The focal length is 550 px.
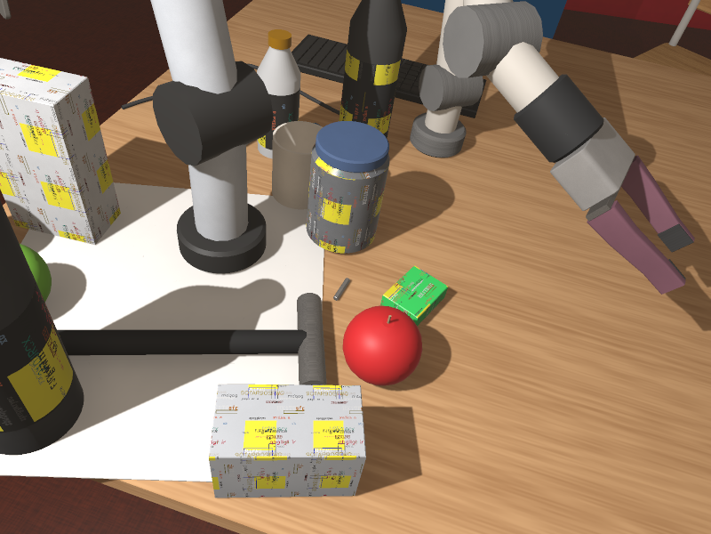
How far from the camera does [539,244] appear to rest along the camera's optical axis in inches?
29.38

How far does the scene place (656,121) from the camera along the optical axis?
103.1cm

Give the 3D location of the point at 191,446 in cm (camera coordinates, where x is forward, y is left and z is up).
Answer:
(49.4, 14.7, -16.0)

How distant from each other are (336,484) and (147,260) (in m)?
0.344

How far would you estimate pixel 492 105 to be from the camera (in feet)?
3.276

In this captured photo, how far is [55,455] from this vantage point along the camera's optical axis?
47.4 cm

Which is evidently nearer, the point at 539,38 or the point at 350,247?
the point at 539,38

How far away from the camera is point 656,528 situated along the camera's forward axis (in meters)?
0.495

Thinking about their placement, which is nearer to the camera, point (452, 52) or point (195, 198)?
point (452, 52)

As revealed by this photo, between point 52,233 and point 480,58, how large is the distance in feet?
1.682

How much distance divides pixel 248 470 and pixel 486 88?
852 mm

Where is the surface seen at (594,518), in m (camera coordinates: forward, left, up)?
(0.494, -0.213, -0.224)

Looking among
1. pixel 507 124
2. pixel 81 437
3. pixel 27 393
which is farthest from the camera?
pixel 507 124

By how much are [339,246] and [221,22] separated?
28.2 centimetres

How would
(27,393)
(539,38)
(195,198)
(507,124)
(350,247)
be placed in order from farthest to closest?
(507,124), (350,247), (195,198), (539,38), (27,393)

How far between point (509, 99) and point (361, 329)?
0.872ft

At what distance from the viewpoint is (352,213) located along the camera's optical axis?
0.633m

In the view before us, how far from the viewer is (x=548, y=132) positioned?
0.523 m

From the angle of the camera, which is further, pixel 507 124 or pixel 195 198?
pixel 507 124

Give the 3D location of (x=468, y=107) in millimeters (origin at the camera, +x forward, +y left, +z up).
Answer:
(955, -196, 275)

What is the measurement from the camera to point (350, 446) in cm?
43.0

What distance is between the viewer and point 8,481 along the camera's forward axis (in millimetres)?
1172

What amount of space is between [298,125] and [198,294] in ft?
0.856
